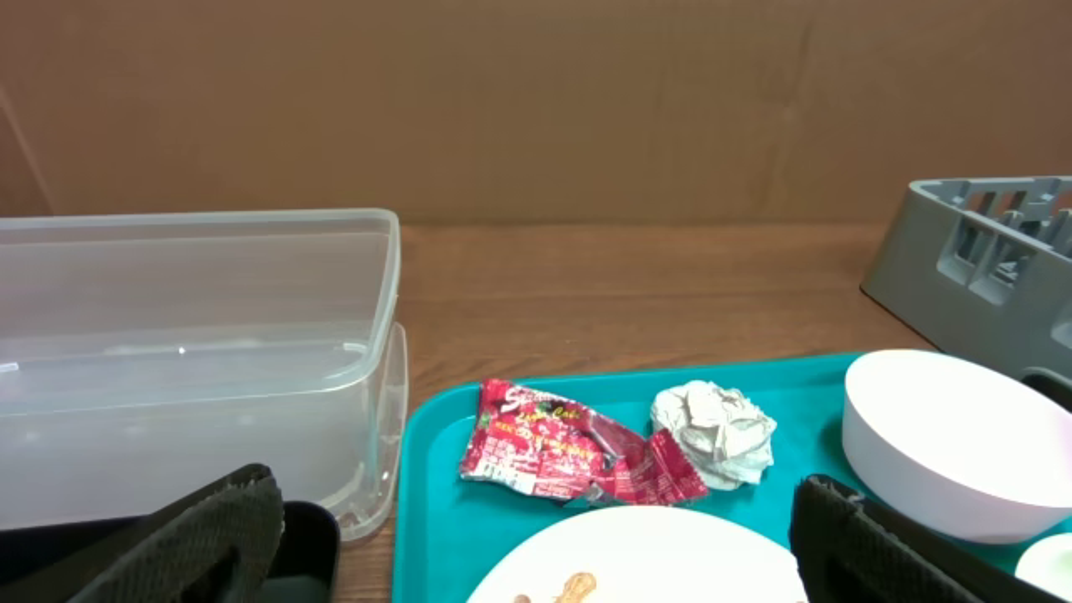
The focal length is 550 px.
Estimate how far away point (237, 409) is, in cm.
21.7
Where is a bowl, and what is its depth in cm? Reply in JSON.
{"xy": [955, 434], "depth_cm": 28.3}
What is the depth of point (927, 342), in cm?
44.3
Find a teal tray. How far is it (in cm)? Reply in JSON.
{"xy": [466, 520], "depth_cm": 28.2}
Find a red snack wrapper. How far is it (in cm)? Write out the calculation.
Pixel: (548, 449)
Endpoints: (475, 427), (704, 484)
Span in the image = √((704 - 475)² + (484 - 427)²) = 236 px
Physical span ≈ 12.5 cm
Depth = focal length · physical span / span in the image = 550 · 12.5 / 236 = 29.1 cm
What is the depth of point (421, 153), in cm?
58.0
